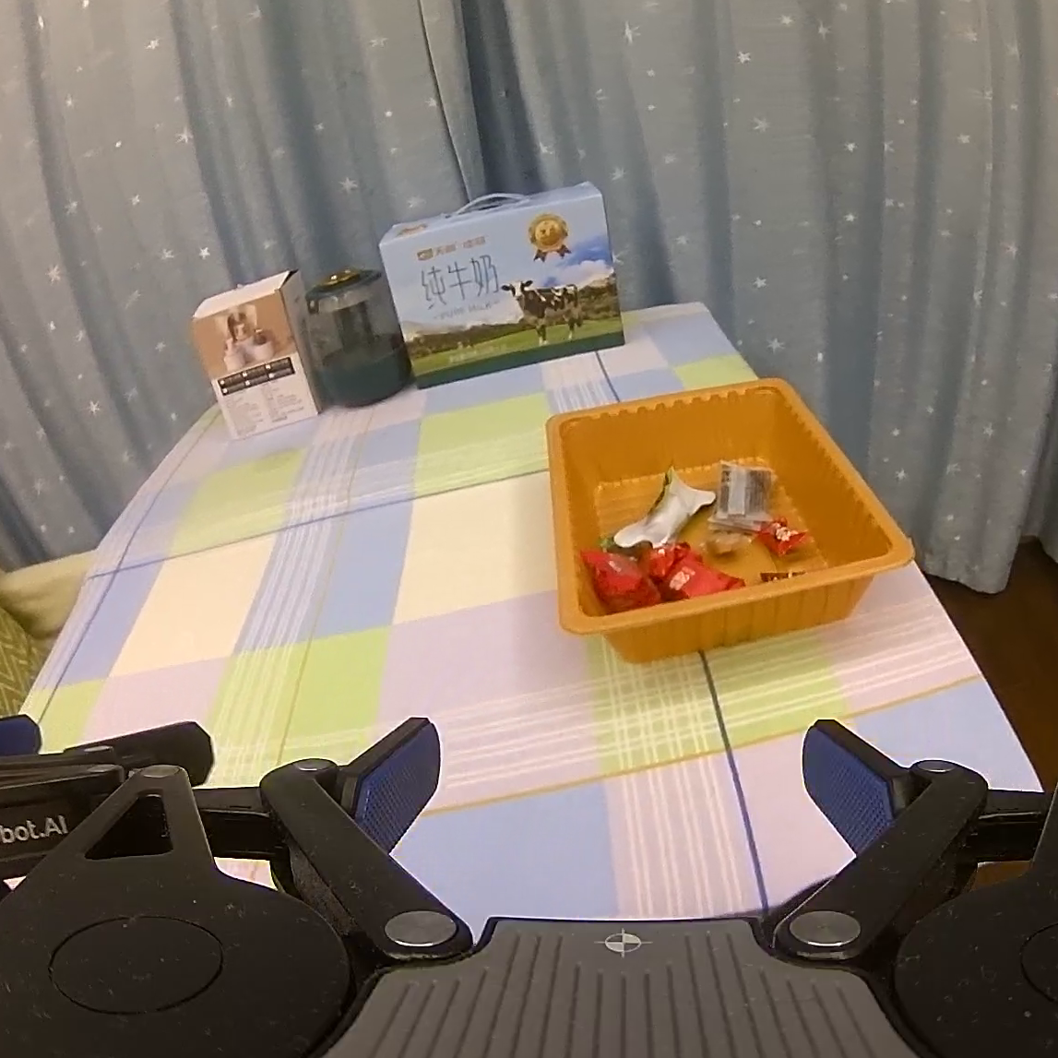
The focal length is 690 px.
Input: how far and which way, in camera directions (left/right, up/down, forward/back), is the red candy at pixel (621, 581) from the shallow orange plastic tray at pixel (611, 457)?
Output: Right by 0.9 centimetres, down by 10.6 centimetres, back by 16.5 centimetres
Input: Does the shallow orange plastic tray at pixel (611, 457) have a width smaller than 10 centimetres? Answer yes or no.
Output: No
